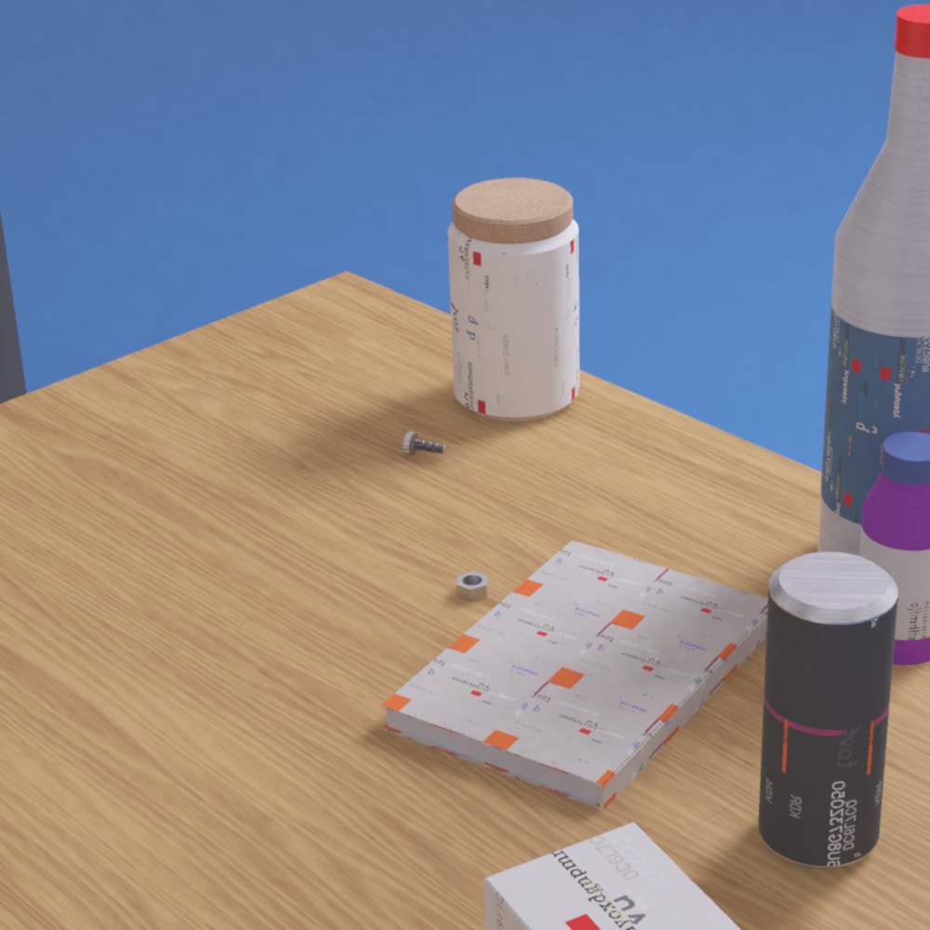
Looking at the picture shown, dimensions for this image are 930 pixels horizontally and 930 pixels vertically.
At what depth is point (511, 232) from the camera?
4.087ft

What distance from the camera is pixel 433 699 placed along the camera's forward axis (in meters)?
1.03

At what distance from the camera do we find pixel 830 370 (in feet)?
3.60

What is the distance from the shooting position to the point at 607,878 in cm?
81.4

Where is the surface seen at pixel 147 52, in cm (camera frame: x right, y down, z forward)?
(-63.8, -82.9, 429.3)

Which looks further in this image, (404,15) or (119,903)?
(404,15)

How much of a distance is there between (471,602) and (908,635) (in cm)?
22.8

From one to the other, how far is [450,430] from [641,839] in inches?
19.80

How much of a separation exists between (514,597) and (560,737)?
0.12m

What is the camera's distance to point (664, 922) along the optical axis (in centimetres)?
79.1

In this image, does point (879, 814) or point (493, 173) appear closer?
point (879, 814)

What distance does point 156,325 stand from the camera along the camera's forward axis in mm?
3140

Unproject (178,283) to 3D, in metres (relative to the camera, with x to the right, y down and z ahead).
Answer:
(-0.439, -0.278, 3.272)

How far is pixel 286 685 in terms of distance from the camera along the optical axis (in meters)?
1.07

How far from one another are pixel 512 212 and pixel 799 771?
461 mm

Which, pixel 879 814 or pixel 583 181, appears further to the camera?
pixel 583 181

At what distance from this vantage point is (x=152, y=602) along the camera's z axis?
113.9cm

